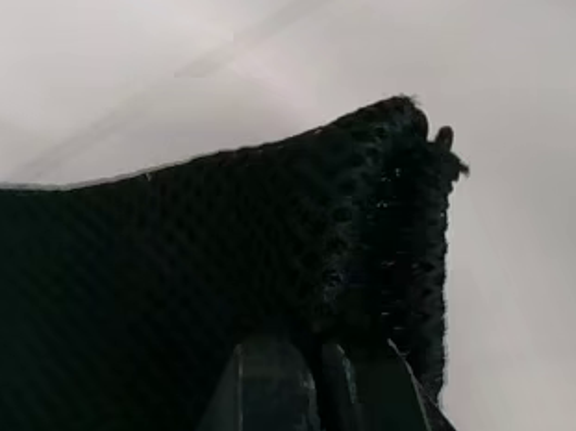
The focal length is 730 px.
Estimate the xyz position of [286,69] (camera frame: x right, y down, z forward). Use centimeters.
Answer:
(-0.1, -4.0, 20.6)

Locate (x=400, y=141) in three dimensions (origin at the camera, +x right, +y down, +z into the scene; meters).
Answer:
(0.016, -0.011, 0.109)

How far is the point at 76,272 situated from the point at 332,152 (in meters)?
0.058

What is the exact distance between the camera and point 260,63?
20.8 centimetres

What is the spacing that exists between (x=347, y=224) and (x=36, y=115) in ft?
0.443

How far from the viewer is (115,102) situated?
0.205m

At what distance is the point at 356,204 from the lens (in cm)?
10.1

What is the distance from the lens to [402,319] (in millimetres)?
99

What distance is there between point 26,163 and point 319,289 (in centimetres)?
12.8

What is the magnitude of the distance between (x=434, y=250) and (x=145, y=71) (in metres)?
0.130

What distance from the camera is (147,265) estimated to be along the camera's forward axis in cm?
12.8

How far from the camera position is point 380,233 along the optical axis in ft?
0.335

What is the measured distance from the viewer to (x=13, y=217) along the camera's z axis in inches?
6.11

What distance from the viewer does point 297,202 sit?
106mm

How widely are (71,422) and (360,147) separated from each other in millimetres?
69

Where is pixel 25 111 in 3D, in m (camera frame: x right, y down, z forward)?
(-0.075, -0.029, 0.206)

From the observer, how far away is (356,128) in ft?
0.357

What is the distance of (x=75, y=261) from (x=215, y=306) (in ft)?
0.129
